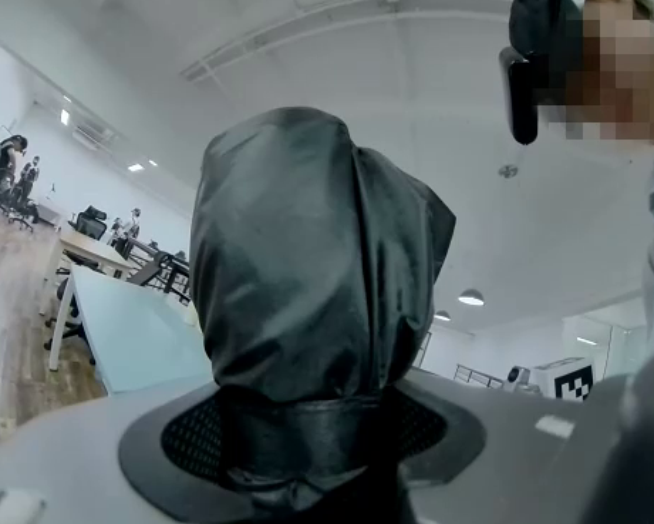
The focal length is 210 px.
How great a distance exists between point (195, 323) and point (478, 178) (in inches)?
157.58

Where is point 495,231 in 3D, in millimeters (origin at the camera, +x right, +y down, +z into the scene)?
(3315, -601, 3677)

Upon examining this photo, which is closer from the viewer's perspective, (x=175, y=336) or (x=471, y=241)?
(x=175, y=336)

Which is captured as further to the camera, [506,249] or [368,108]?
[506,249]

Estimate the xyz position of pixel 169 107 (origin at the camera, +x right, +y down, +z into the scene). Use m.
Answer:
(-2.208, -2.265, 2.223)

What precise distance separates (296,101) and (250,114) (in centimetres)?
90.8

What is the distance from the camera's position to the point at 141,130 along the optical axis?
6.629ft

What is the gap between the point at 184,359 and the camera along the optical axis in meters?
0.655

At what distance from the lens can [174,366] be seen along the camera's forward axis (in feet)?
1.863

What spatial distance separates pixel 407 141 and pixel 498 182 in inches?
61.27

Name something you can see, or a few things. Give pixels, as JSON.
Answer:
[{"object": "umbrella", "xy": [319, 276]}]

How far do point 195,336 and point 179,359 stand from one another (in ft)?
1.119

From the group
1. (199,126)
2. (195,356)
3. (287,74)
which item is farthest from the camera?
(199,126)

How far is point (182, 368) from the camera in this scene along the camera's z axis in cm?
59.1

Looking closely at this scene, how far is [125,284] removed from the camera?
3.787 ft

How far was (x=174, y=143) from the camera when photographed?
8.223ft

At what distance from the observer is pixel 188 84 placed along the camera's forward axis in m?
2.281

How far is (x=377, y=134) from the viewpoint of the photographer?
2949 mm
